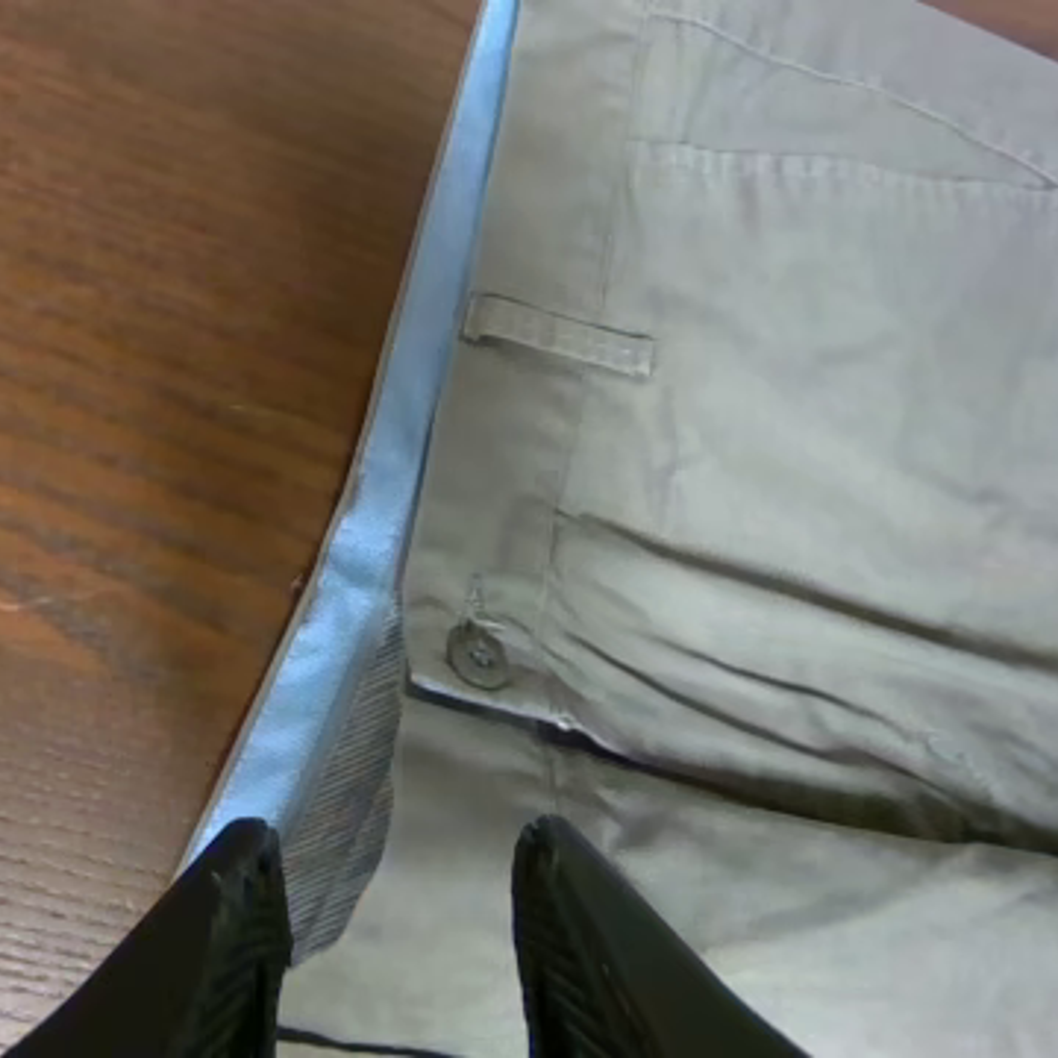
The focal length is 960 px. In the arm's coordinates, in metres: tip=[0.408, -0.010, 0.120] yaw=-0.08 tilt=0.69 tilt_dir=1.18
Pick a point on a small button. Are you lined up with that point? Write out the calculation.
Small button: pixel (474, 650)
Going straight down, the gripper lands at: (258, 782)
Offset right in the picture: about 0.051 m
Offset up in the picture: about 0.031 m
Picture right, in the arm's axes = (cos(yaw), sin(yaw)) = (cos(-0.08), sin(-0.08)) = (0.997, -0.080)
Picture up, in the arm's axes = (-sin(yaw), cos(yaw)) = (0.080, 0.997)
Move = offset right * picture right + offset up * picture up = 0.051 * (0.997, -0.080) + 0.031 * (0.080, 0.997) = (0.053, 0.027) m
New position = tip + move = (0.408, -0.010) + (0.053, 0.027) = (0.461, 0.017) m
Length of the move = sqrt(0.053^2 + 0.027^2) = 0.059 m
Lined up (within 0.02 m)? 0.059 >= 0.02, so no
